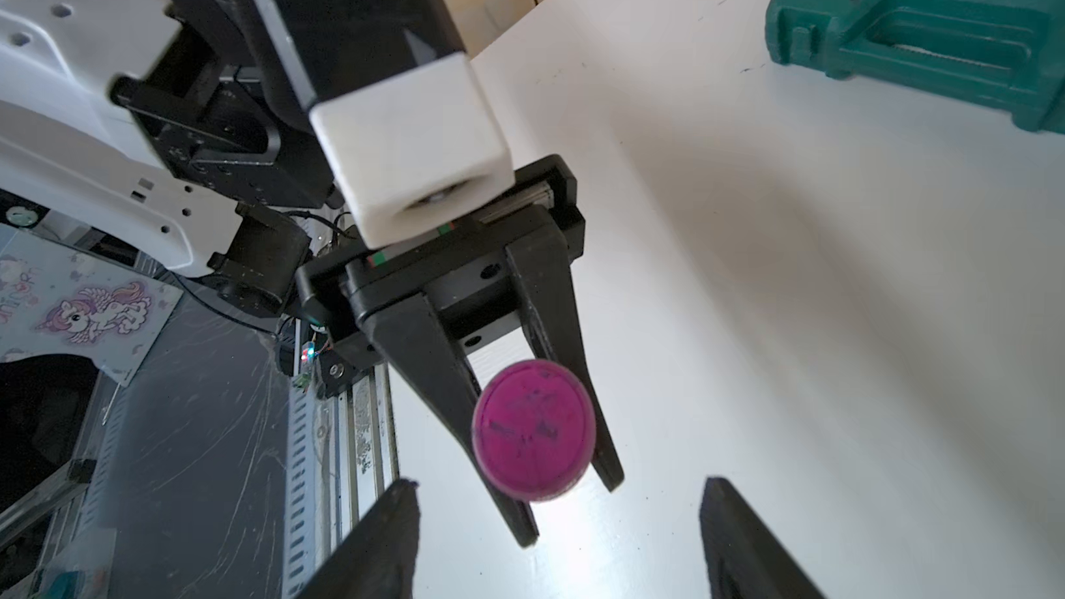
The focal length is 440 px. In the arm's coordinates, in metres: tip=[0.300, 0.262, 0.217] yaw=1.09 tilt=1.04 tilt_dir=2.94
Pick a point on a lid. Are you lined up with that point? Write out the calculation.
Lid: at (532, 428)
Where the gripper would land if lowered vertically: (705, 523)
Offset right in the picture ~ -0.015 m
Offset up in the picture ~ 0.019 m
Picture right, in the arm's axes = (cos(yaw), sin(yaw)) = (cos(1.09), sin(1.09)) = (0.462, 0.887)
Picture up, in the arm's axes = (-sin(yaw), cos(yaw)) = (-0.887, 0.462)
Move = offset right * picture right + offset up * picture up = -0.015 * (0.462, 0.887) + 0.019 * (-0.887, 0.462) = (-0.024, -0.005) m
New position = tip + move = (0.300, 0.262) + (-0.024, -0.005) = (0.276, 0.257) m
Distance to move = sqrt((-0.024)**2 + (-0.005)**2) = 0.025 m
Lined up (within 0.02 m)? 0.025 >= 0.02, so no
